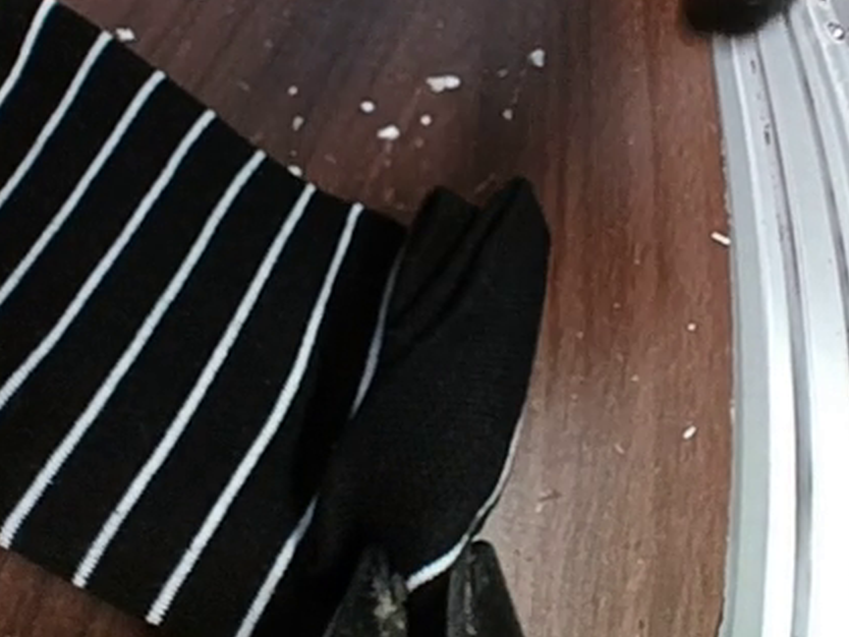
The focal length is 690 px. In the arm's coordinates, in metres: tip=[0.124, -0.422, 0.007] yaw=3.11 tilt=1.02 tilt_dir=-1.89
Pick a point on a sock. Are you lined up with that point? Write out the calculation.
Sock: pixel (178, 373)
Spot straight below the gripper: (425, 570)
Offset right in the picture ≈ -0.039 m
Offset up in the picture ≈ 0.027 m
Picture right, in the arm's axes = (cos(yaw), sin(yaw)) = (cos(3.11), sin(3.11)) = (-1.000, 0.032)
Picture up, in the arm's axes = (-sin(yaw), cos(yaw)) = (-0.032, -1.000)
Move = offset right × picture right + offset up × picture up = -0.039 × (-1.000, 0.032) + 0.027 × (-0.032, -1.000) = (0.038, -0.028) m
New position = tip + move = (0.124, -0.422) + (0.038, -0.028) = (0.162, -0.450) m
Length of the move = √(0.038² + (-0.028)²) = 0.047 m
Lined up (within 0.02 m)? 0.047 ≥ 0.02, so no
